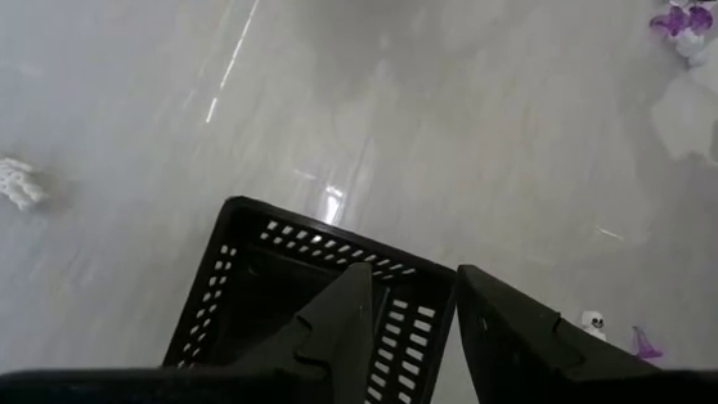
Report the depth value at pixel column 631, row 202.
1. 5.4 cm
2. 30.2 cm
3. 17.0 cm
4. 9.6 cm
2.
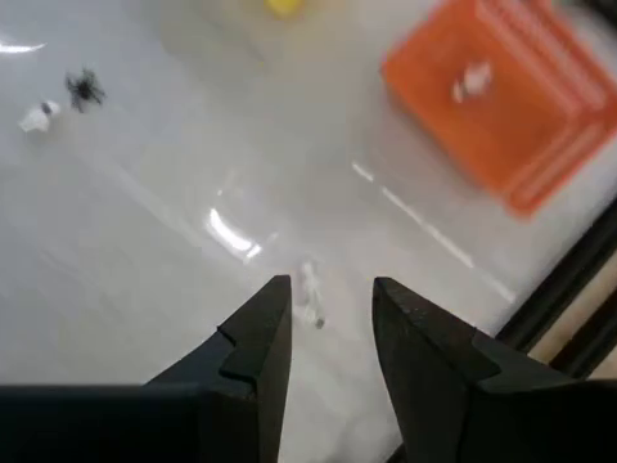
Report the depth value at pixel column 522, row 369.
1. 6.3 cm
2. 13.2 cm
1.
